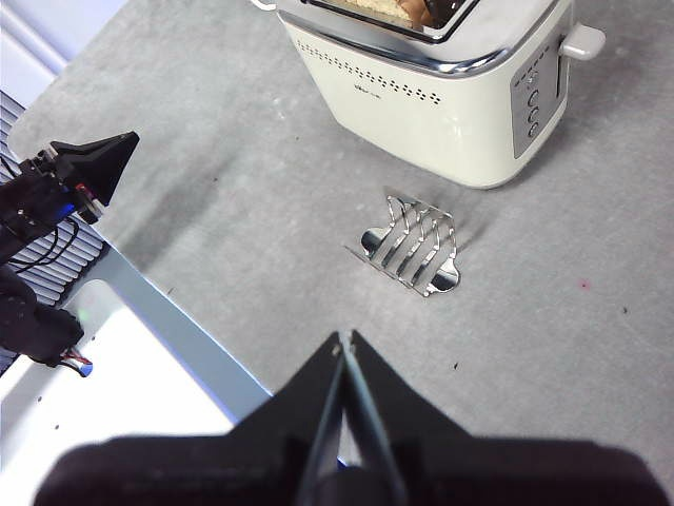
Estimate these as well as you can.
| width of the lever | 27 millimetres |
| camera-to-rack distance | 487 millimetres |
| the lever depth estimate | 361 millimetres |
